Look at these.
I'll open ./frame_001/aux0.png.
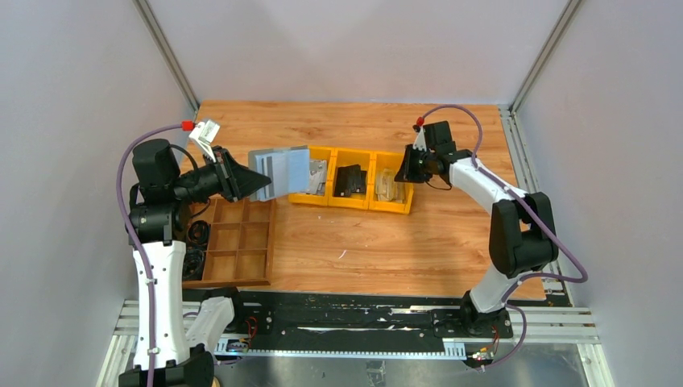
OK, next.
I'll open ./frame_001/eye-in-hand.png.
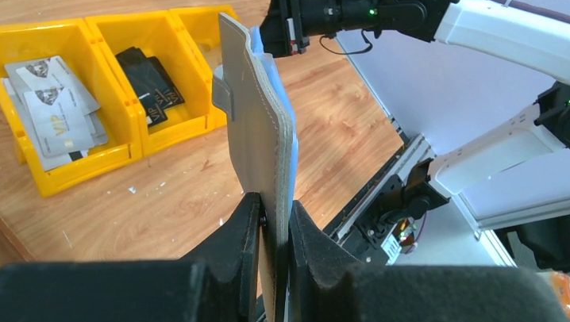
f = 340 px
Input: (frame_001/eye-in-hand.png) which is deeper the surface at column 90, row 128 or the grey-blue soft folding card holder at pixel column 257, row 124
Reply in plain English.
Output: Probably the surface at column 90, row 128.
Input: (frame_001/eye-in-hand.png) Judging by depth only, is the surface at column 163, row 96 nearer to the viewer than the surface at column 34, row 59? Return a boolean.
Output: false
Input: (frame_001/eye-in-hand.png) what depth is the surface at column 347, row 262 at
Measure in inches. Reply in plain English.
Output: Close to 3.1 inches.
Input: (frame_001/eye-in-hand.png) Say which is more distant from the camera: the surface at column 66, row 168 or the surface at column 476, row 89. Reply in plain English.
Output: The surface at column 476, row 89.
